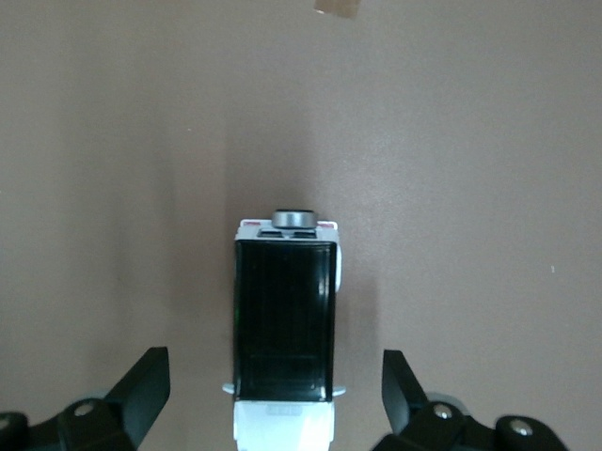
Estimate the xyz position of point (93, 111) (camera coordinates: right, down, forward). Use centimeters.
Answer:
(-11.3, -6.3, 19.5)

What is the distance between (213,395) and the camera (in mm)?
207

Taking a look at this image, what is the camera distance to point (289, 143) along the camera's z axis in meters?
0.200

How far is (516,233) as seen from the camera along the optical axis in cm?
20.7

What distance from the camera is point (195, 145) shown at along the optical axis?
198 millimetres

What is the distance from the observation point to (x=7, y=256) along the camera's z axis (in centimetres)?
19.9

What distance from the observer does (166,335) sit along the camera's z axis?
0.204 m

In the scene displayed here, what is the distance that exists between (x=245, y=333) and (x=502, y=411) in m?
0.166

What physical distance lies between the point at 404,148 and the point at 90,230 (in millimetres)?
179

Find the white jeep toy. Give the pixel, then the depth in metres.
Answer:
(284, 324), 0.158 metres

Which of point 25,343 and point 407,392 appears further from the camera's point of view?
point 25,343

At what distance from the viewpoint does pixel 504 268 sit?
20.8cm

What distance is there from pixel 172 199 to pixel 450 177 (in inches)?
6.09

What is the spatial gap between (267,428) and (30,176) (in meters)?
0.181

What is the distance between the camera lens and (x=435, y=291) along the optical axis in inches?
8.17

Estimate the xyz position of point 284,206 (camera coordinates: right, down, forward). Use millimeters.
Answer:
(-10, -11, 201)
